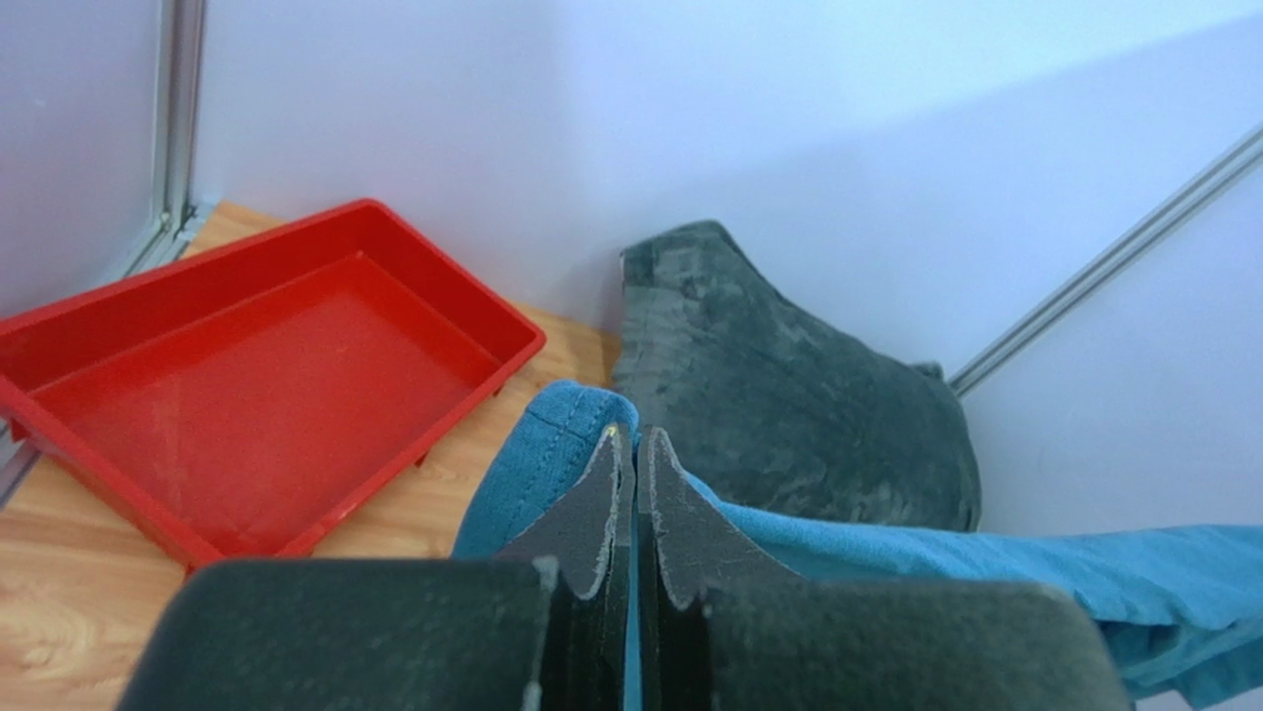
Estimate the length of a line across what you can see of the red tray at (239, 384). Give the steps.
Actual size ≈ 44.5 cm
Opposite edges: (67, 465), (520, 314)
Size in the image = sqrt((520 - 67)^2 + (465 - 314)^2) = 478 px
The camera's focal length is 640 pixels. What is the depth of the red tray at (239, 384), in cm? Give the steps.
Distance from the camera = focal length * actual size / size in the image = 640 * 44.5 / 478 = 59.6 cm
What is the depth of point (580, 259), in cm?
90.0
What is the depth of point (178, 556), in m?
0.473
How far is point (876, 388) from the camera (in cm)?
89.2
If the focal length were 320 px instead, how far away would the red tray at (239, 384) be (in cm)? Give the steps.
Distance from the camera = focal length * actual size / size in the image = 320 * 44.5 / 478 = 29.8 cm
